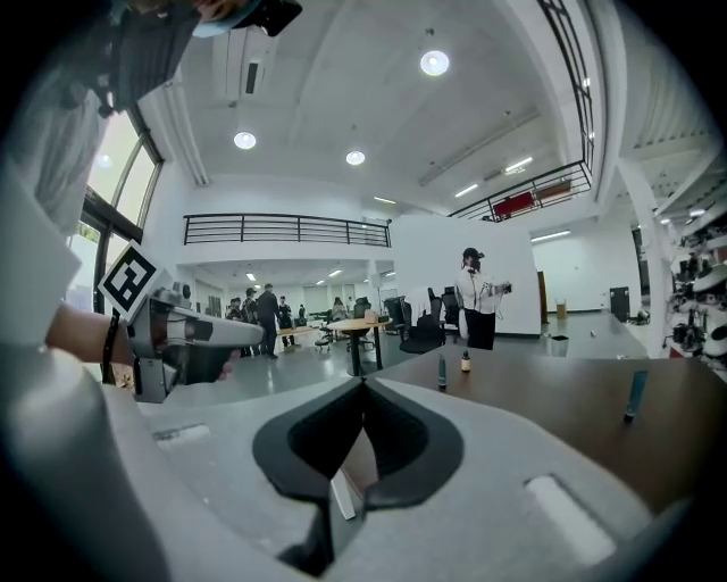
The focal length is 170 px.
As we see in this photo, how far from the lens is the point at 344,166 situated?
5.07m

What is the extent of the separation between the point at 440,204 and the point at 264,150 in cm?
754.0

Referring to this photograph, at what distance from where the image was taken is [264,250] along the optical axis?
12.503ft

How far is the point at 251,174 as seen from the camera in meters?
3.75

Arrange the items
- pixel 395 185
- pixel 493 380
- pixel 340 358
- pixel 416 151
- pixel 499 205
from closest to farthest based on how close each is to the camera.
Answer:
1. pixel 493 380
2. pixel 340 358
3. pixel 499 205
4. pixel 416 151
5. pixel 395 185

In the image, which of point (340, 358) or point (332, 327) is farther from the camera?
point (340, 358)

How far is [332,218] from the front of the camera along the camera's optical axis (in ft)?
15.58

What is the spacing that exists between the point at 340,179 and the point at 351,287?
450.3 centimetres

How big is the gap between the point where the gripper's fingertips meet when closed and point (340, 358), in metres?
3.38

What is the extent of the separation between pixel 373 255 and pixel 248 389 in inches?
181.35

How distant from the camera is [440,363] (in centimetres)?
48.4

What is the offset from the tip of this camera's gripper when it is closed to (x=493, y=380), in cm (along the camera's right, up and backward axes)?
(42.4, -22.3, -35.1)

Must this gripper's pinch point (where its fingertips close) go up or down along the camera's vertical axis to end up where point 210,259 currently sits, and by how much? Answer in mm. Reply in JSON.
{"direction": "up", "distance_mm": 921}

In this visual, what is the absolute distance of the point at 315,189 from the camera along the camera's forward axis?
4.77m

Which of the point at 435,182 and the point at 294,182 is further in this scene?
the point at 435,182

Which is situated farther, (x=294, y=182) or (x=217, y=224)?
(x=294, y=182)

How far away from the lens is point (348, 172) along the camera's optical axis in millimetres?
5166

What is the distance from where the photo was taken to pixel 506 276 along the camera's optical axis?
2.85m

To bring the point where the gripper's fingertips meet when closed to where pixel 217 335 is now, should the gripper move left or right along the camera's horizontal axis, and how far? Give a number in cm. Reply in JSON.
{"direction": "left", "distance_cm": 14.7}

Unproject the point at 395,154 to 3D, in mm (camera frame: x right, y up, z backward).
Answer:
(990, 4843, -4833)

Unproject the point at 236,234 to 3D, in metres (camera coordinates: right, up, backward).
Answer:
(-3.293, 1.564, -3.622)

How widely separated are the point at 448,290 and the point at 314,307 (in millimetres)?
5147

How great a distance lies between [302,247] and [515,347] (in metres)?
5.09

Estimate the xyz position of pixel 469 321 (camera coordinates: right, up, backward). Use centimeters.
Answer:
(118.3, -28.4, -179.7)

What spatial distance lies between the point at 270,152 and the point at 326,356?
592.5 centimetres

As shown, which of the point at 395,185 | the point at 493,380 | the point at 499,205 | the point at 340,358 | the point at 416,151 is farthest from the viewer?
the point at 395,185

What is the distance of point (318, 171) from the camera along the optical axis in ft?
15.35
